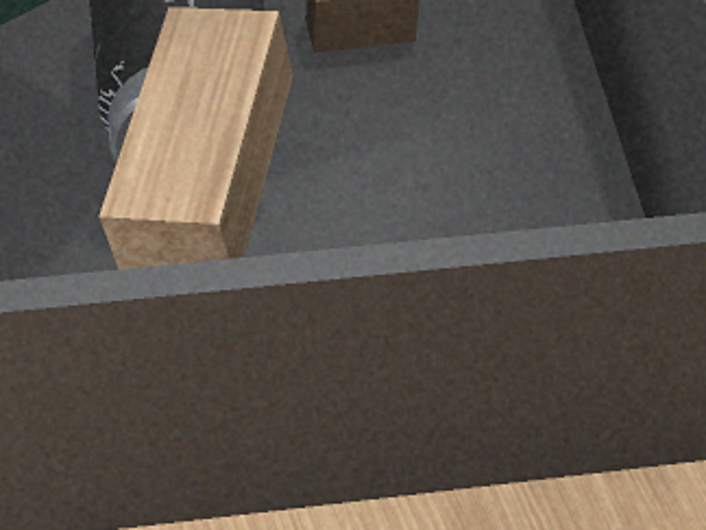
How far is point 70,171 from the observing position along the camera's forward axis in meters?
0.72

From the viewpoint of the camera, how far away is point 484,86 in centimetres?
75.2

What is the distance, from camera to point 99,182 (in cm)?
71.4

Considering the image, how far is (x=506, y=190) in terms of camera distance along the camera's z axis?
719 millimetres

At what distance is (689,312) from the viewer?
582 millimetres

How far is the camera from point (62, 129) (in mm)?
729

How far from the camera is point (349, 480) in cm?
62.7

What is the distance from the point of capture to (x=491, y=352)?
1.909 ft
